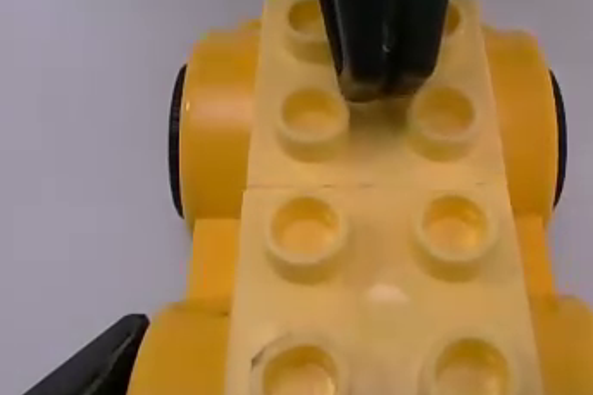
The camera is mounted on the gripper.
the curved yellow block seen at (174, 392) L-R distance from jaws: 2.2 centimetres left
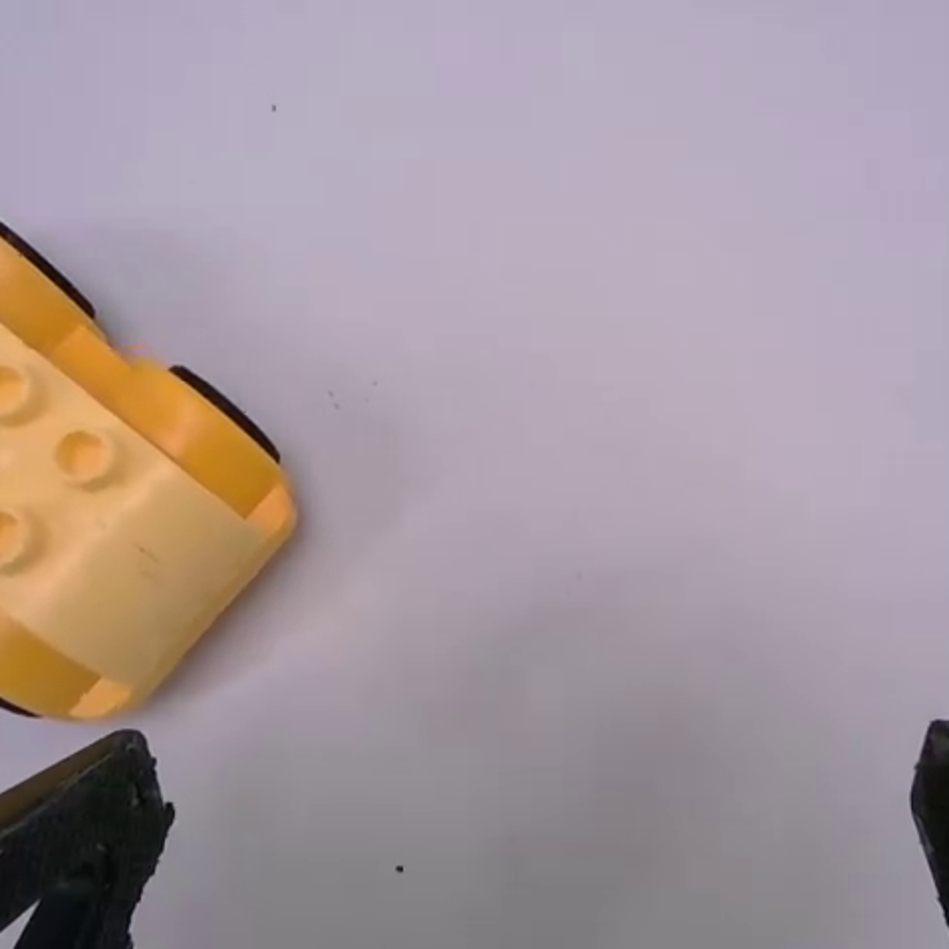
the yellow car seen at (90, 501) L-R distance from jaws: 6.9 centimetres left
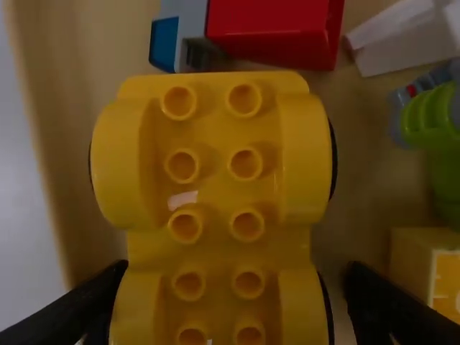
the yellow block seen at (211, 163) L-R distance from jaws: 0.6 centimetres left
